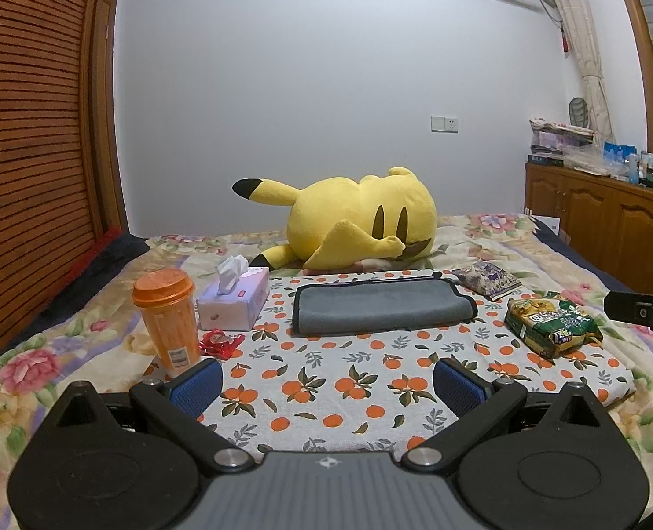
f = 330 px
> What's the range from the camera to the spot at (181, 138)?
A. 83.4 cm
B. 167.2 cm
B
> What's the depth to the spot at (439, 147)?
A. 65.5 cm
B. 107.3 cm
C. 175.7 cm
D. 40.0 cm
C
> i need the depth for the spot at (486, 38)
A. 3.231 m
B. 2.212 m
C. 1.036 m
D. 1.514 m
D
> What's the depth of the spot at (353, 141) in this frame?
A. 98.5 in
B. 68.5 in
B
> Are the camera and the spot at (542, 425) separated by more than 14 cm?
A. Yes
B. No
B
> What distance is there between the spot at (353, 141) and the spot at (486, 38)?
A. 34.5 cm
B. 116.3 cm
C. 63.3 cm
B
